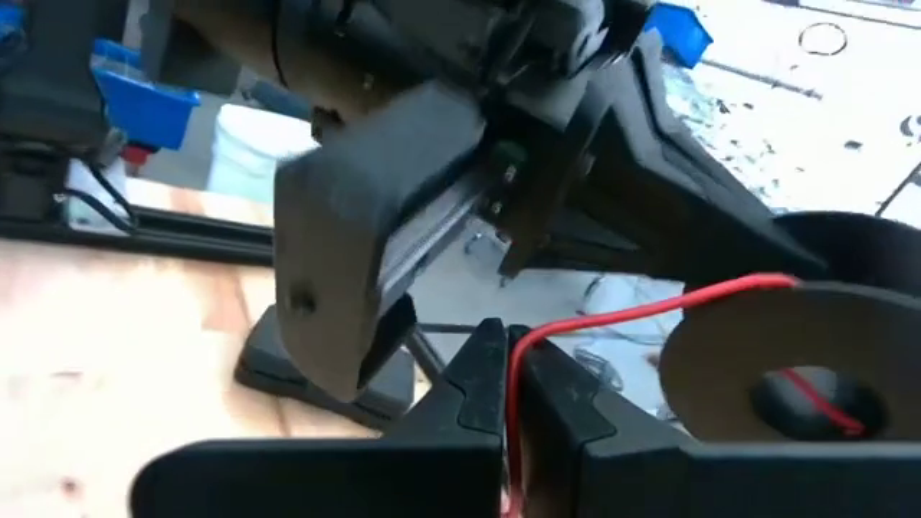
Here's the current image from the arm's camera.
Q: Left/right offset of the round black reel @ (839, 328) with respect to the end effector? (Unit: centimeters) Roughly is fine. Return JSON. Positive means right.
A: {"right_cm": 7}
Q: Let me know the depth of the round black reel @ (839, 328). (Unit: centimeters) Roughly is fine. Return JSON.
A: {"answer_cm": 10}
